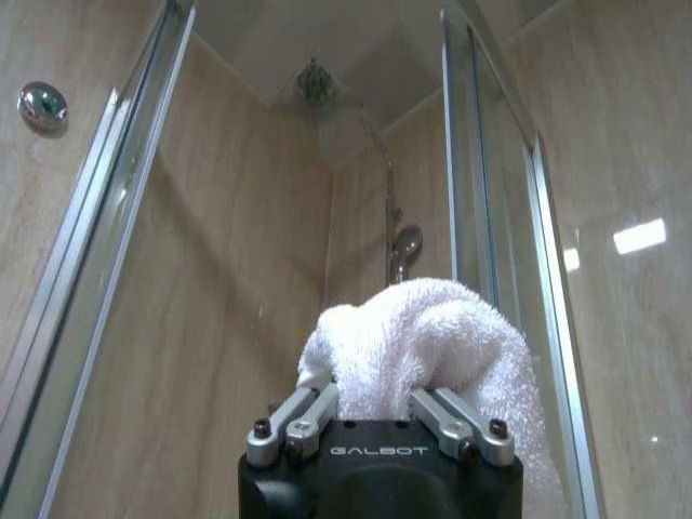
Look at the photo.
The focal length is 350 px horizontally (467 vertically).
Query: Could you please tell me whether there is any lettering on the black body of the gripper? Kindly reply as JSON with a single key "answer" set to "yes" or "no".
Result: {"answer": "yes"}
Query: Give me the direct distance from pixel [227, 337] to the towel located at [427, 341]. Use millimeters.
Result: About 1024 millimeters, straight-line.
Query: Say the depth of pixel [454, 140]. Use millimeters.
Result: About 629 millimeters from the camera.
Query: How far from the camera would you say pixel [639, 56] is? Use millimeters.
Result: About 873 millimeters from the camera.
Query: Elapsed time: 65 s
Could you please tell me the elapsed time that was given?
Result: 65 s
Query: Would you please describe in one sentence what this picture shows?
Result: A robot gripper holds a fluffy white towel in front of a shower with glass panels, beige walls and a shower head.
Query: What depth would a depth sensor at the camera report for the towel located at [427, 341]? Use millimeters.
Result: 160 millimeters or so.
